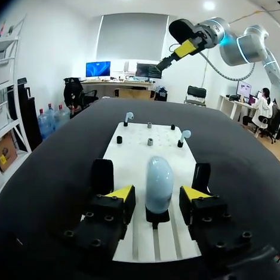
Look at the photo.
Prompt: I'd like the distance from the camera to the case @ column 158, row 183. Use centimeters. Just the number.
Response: 9.5

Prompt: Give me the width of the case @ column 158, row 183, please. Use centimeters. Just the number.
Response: 2.3

